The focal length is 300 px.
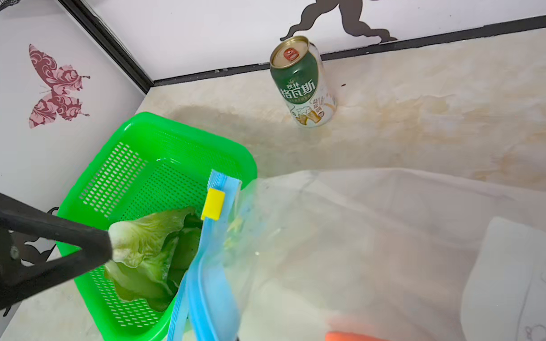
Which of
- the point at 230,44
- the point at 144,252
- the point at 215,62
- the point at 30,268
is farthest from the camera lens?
the point at 215,62

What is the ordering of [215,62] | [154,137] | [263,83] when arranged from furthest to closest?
[215,62]
[263,83]
[154,137]

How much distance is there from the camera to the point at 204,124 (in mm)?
602

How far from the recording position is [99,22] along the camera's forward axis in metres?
0.705

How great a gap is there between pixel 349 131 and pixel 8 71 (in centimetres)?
69.9

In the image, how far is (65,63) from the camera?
2.172 feet

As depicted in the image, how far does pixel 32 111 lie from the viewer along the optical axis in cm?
61.0

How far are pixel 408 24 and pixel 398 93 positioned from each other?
128 mm

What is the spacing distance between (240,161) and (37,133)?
1.878ft

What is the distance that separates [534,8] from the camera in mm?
445

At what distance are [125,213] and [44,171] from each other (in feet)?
0.913

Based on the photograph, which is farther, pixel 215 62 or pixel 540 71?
pixel 215 62

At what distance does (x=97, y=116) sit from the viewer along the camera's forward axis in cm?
73.9

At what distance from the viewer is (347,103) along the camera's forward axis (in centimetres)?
47.5

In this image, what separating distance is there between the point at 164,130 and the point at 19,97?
15.64 inches

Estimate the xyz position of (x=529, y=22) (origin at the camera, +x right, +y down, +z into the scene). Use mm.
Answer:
(307, -170, 438)

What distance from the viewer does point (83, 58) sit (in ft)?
2.287

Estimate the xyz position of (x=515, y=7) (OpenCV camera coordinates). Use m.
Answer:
(0.300, -0.193, 0.450)

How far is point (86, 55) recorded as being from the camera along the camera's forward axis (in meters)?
0.702

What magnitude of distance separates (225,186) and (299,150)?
0.322 m

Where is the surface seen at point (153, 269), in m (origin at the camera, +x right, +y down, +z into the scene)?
(-0.147, 0.113, 0.346)

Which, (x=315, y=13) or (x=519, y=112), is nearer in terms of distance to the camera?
(x=519, y=112)

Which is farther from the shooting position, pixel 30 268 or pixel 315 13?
pixel 315 13
